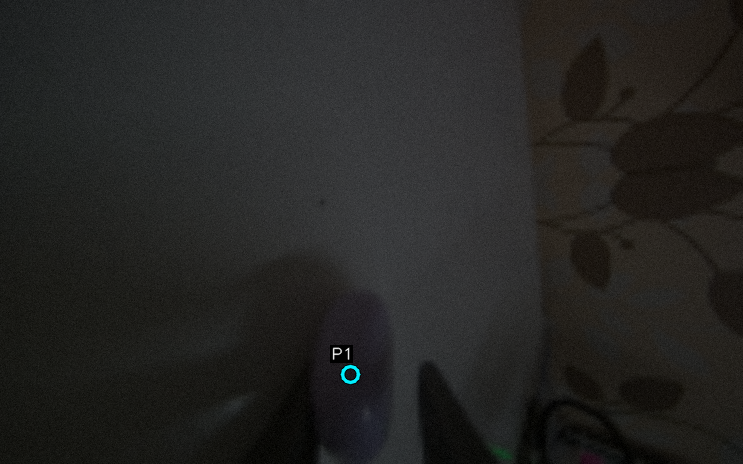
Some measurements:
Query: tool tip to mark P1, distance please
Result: 2.4 centimetres
